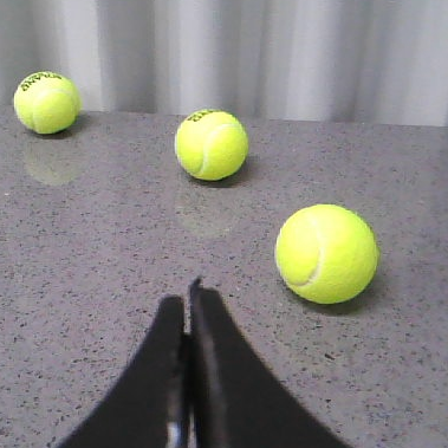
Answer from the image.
Planning a pinch grasp on the ball located at 328,250: how wide is it? Tell me briefly. Answer: Probably around 6.6 cm.
Range to the ball located at 328,250? Tell me briefly. Answer: 36.5 cm.
